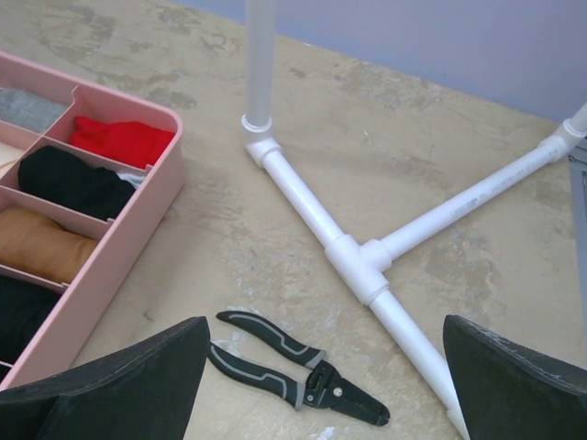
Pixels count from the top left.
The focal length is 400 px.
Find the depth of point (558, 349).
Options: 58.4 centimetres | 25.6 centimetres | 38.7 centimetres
38.7 centimetres
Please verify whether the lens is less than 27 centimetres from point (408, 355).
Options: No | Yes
No
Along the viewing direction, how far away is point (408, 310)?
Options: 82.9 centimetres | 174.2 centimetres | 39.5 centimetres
39.5 centimetres
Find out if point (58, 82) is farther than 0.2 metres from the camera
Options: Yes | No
Yes
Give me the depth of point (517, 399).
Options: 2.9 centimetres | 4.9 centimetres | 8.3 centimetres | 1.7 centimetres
8.3 centimetres
